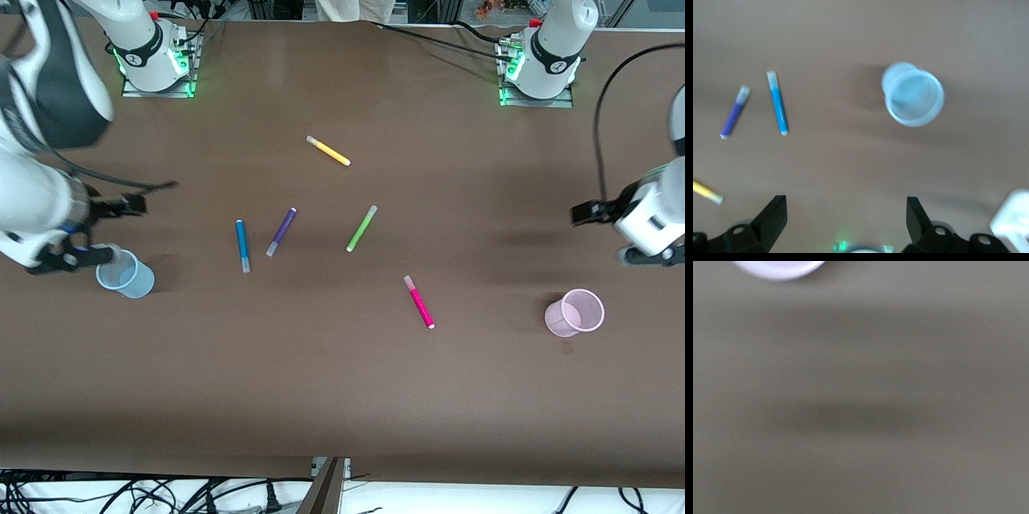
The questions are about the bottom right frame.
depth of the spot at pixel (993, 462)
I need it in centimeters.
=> About 45.8 centimeters.
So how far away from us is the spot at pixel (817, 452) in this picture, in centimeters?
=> About 45.6 centimeters.
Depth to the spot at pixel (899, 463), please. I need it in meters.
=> About 0.459 meters.
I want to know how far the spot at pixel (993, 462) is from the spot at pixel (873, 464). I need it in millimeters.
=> About 120 millimeters.
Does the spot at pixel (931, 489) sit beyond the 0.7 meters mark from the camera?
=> No.
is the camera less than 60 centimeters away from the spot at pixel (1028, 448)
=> Yes.
